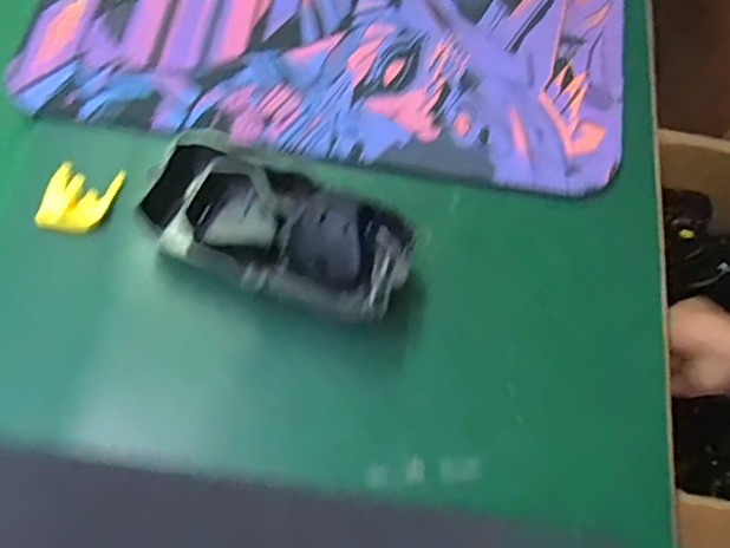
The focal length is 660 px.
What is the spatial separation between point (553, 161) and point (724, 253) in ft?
2.216

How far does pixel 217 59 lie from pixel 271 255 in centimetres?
11.4

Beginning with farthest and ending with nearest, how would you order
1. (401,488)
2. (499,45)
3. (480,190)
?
(499,45) > (480,190) > (401,488)

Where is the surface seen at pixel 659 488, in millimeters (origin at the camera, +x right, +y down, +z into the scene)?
(117, 85, 261)

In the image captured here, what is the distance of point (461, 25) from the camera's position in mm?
342

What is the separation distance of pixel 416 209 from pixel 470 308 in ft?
0.168

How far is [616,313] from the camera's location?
0.949 feet

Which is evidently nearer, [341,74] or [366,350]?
[366,350]

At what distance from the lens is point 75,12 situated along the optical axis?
1.103 ft

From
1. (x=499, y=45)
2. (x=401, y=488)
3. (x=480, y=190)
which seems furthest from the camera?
(x=499, y=45)

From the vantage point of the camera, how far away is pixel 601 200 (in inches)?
12.16

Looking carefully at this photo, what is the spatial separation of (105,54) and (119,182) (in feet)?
0.238

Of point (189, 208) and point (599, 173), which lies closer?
point (189, 208)

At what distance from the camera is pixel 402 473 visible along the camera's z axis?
0.858 feet

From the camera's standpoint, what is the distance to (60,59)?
0.323 metres

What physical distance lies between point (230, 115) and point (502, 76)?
0.136m

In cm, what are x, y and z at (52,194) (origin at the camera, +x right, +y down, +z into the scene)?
(-13.8, -3.5, 29.3)

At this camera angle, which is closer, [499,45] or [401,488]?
[401,488]

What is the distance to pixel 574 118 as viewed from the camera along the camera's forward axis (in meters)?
0.326

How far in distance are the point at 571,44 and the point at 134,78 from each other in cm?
22.1

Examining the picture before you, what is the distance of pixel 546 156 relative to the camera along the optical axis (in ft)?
1.034

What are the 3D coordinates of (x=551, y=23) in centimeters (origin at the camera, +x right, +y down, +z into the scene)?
(9.7, -13.1, 34.6)

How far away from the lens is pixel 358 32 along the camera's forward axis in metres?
0.338
